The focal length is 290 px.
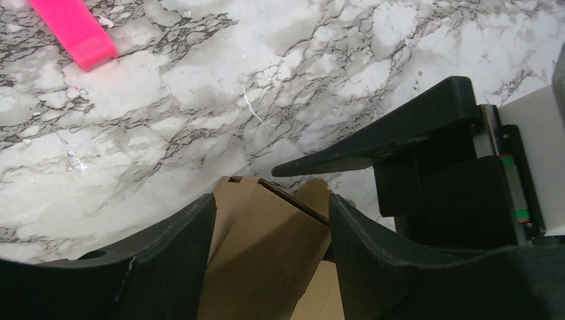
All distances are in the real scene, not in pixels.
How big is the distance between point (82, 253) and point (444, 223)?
0.221 meters

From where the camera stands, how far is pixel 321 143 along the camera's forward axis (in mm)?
263

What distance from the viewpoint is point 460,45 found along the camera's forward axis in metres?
0.346

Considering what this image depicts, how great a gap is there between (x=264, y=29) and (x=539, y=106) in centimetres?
19.3

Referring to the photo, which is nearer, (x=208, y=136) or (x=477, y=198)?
(x=477, y=198)

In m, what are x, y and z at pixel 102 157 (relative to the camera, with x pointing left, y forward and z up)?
(0.122, 0.191, 0.004)

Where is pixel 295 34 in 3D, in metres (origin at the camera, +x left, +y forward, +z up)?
(-0.009, 0.252, 0.113)

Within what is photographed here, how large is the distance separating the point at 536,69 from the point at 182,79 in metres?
0.491

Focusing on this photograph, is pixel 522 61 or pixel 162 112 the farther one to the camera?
pixel 522 61

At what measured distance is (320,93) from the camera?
262mm

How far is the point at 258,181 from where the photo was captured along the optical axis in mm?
143

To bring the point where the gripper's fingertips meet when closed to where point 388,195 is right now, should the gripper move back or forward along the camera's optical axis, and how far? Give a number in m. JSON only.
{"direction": "forward", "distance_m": 0.050}

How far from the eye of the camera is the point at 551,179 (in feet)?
0.393

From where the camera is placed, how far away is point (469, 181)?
0.137 metres

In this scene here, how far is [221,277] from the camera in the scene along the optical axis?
0.133 metres

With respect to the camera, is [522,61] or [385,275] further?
[522,61]

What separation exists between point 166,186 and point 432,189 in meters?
0.175

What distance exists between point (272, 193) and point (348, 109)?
16.3cm

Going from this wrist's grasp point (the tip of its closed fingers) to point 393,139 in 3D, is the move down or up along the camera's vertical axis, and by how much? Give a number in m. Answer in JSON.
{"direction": "up", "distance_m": 0.032}

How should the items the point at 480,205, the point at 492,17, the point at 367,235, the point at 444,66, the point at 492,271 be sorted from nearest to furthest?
the point at 492,271 → the point at 367,235 → the point at 480,205 → the point at 444,66 → the point at 492,17

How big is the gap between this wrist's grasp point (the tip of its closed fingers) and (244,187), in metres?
0.016

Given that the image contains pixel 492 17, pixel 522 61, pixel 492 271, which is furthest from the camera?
pixel 522 61

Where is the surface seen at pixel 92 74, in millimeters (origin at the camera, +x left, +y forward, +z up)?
(127, 189, 59)

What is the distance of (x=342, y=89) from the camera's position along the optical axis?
0.272m

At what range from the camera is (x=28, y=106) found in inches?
6.89

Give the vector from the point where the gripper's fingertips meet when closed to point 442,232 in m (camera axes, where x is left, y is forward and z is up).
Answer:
(-0.091, 0.004, -0.018)
